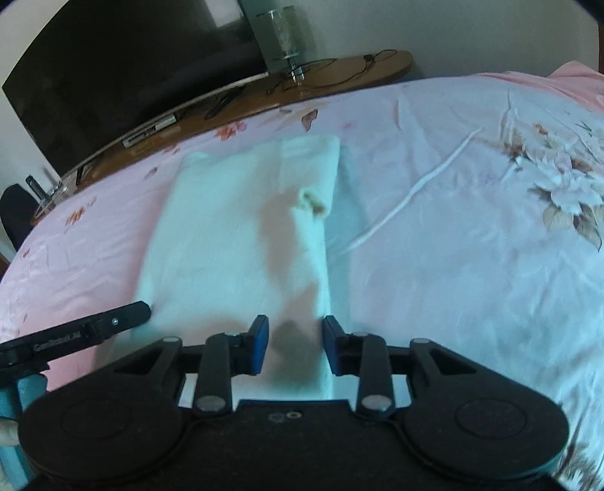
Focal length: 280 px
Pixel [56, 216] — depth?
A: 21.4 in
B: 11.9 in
A
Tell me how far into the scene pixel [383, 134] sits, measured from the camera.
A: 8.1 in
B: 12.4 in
B
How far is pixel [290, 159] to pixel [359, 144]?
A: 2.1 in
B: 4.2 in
B
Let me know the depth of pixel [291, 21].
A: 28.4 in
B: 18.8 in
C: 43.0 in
A
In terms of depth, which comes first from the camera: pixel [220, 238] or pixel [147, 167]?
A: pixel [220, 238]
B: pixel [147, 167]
A
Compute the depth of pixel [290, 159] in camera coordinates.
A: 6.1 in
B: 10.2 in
B
